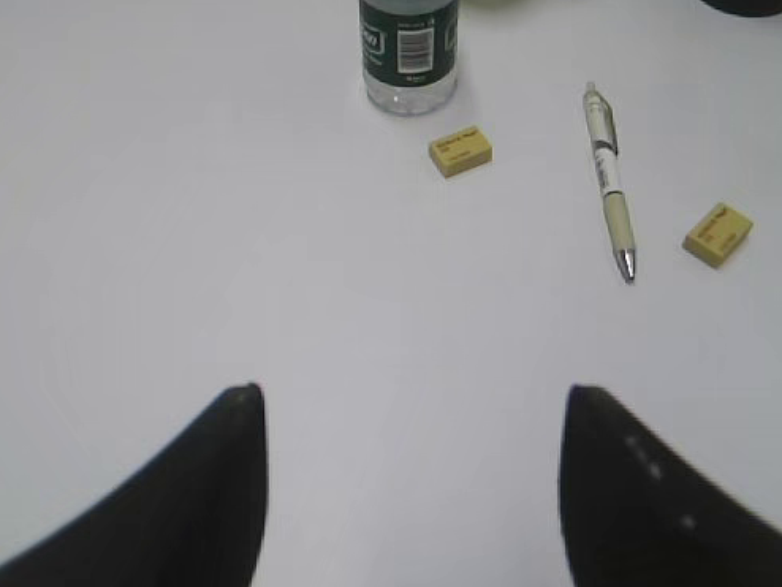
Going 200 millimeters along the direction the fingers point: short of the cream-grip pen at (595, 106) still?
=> Yes.
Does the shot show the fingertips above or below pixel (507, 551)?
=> Above.
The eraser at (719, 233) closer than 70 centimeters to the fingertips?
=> Yes.
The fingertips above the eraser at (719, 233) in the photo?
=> No.
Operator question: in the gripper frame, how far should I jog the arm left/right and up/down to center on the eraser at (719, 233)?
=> Right by 166 millimeters, down by 75 millimeters.
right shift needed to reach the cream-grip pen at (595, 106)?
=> Yes.
